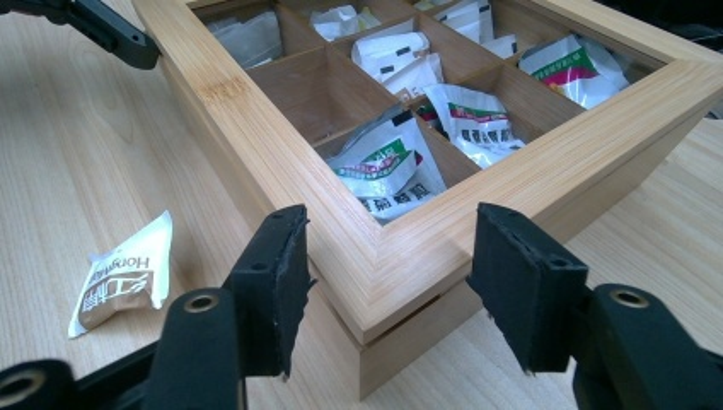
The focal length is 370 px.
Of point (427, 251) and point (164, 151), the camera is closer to point (427, 251).
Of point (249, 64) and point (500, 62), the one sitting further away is point (249, 64).
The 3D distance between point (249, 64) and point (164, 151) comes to 3.5 inches.
